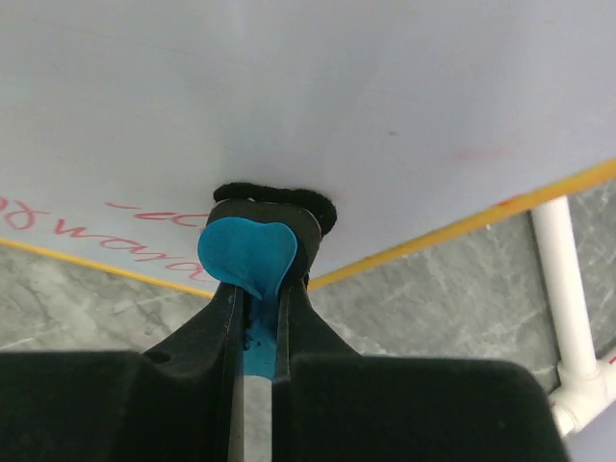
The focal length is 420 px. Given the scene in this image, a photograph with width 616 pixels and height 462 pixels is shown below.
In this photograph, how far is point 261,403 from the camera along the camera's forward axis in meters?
0.27

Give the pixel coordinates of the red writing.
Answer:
(33,219)

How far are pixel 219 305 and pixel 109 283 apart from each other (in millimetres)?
138

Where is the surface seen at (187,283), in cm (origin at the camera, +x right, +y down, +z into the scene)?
(-6.3, 2.7, 21.3)

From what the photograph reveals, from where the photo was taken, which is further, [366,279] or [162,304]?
[366,279]

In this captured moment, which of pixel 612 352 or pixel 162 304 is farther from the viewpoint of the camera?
pixel 612 352

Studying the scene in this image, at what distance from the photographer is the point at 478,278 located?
0.34 meters

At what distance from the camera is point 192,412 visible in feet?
0.18

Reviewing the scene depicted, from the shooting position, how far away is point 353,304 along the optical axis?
290mm

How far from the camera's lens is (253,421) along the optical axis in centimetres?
27.1

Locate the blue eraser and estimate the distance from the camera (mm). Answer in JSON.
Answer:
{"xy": [246, 250], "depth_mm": 116}

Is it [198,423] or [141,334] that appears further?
[141,334]

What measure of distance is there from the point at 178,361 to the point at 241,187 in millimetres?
66

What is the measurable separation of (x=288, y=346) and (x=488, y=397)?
2.11 inches

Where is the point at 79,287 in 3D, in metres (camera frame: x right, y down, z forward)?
(-0.121, 0.030, 0.213)

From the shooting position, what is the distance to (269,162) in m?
0.12

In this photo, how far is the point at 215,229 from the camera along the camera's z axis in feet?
0.38

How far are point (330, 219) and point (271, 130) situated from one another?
39 millimetres

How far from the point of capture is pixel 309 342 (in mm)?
87
